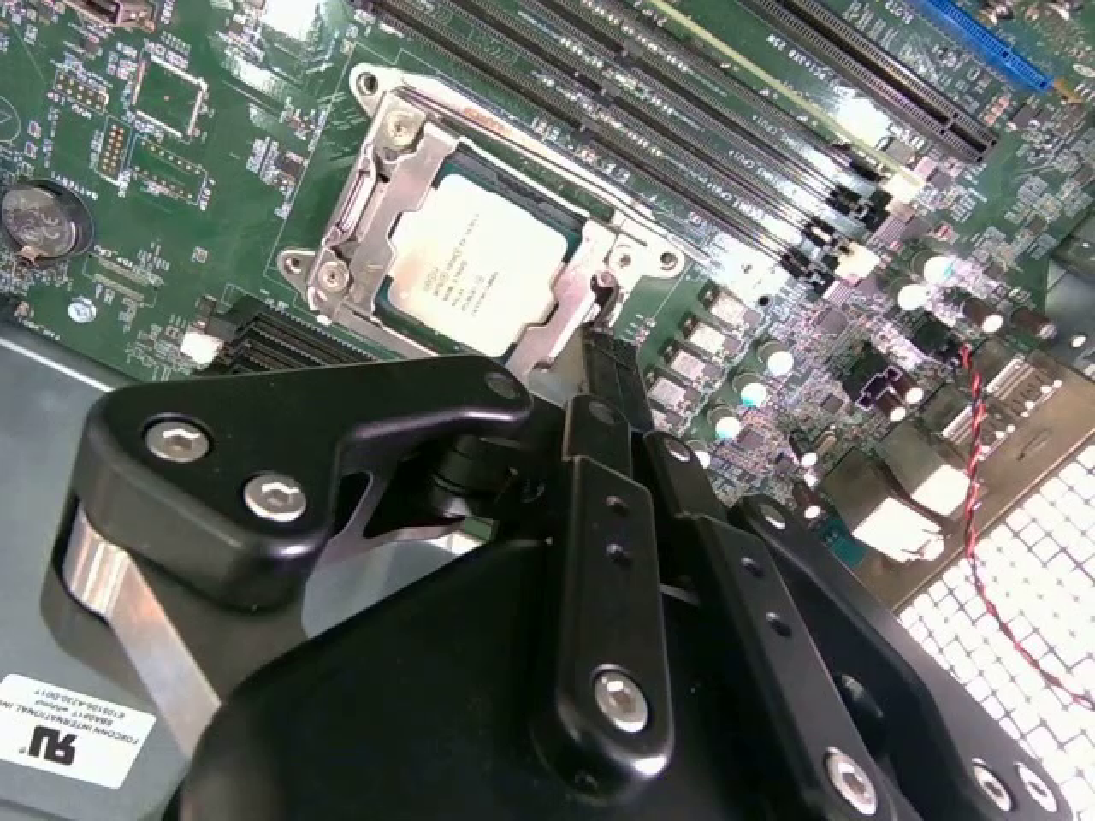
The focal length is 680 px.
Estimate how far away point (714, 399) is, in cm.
21.8
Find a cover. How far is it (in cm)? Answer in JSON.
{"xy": [363, 192], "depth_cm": 18.3}
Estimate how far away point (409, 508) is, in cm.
11.1
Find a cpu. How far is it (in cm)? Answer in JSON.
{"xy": [476, 257], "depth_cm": 18.8}
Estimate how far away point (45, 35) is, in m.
0.17
